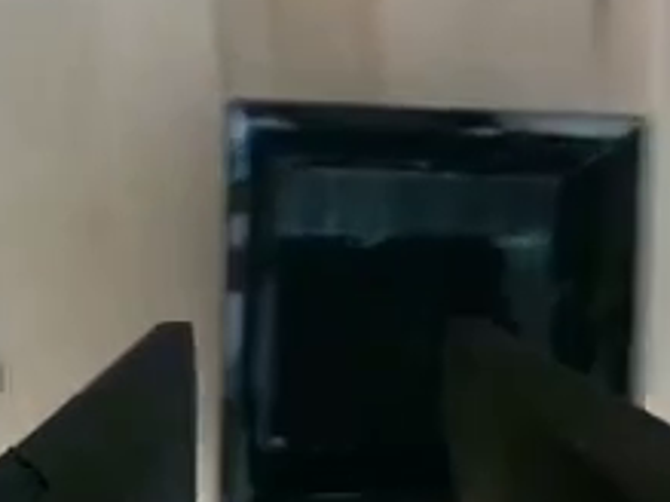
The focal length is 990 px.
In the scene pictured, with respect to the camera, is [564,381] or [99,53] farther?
[99,53]

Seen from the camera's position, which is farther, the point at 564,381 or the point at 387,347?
the point at 387,347

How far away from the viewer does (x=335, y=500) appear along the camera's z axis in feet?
0.475

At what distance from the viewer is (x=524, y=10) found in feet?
0.529

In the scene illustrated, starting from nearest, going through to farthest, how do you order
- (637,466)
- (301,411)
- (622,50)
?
(637,466) → (301,411) → (622,50)

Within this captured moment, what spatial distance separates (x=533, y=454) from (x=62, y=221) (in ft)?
0.284

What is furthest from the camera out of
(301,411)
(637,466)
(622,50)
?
(622,50)

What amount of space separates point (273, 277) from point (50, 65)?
0.048m

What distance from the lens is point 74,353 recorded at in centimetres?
15.2

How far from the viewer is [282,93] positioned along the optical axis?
15.5 cm

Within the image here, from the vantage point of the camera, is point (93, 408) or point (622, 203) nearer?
point (93, 408)

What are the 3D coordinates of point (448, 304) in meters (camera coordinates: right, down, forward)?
(0.016, 0.008, 0.147)

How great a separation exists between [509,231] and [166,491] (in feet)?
0.262

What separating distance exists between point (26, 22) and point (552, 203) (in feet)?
0.273

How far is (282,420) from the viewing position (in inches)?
5.62

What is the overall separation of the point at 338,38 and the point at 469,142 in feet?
0.091

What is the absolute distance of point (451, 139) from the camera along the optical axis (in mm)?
146

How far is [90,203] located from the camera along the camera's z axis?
151 millimetres

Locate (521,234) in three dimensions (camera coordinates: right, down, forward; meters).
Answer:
(0.027, -0.003, 0.149)

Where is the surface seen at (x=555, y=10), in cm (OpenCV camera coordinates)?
(3.5, -3.9, 16.2)

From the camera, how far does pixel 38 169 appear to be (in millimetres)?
150

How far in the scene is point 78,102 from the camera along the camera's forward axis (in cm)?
15.0

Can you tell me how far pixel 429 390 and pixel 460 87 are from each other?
0.158 feet
